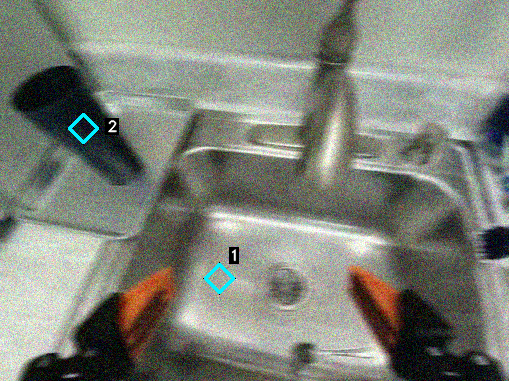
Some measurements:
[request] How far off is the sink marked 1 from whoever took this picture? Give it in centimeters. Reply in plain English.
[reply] I'd say 54.4 cm.
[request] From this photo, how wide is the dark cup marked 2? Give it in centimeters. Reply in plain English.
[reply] Around 7.8 cm across.
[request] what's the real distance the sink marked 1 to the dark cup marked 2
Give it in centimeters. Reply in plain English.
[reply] It's about 39.0 cm.
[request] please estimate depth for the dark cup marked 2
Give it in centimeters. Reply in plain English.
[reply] The depth is 29.2 cm.
